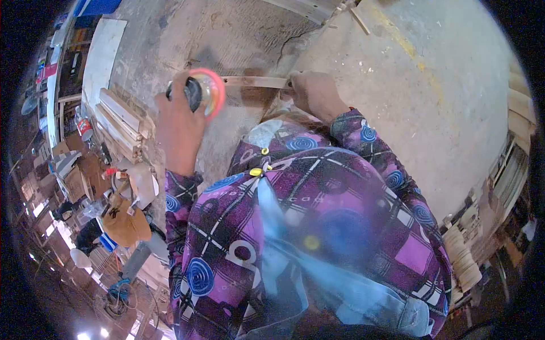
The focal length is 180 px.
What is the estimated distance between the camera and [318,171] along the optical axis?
163mm

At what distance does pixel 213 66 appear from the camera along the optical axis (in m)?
0.33

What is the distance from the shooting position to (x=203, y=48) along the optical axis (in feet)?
1.00

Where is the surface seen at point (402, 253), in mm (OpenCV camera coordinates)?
(112, 71, 113)

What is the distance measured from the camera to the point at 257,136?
0.30 meters

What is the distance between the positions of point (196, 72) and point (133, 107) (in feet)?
1.15

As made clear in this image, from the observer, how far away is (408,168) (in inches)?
50.65

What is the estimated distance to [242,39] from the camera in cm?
28.9

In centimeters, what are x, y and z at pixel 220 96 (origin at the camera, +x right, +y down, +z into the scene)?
(-11.2, -15.2, 31.1)

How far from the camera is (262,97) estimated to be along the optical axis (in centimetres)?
35.3

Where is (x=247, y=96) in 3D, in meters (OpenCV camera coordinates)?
(-0.063, -0.171, 0.356)

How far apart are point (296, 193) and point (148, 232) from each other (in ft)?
2.47

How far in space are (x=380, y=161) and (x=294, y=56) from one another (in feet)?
0.86

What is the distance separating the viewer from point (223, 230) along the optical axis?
0.15m

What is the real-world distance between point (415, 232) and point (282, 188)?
14.1cm

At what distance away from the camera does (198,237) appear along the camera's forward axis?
0.536 ft

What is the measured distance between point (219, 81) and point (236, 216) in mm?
276
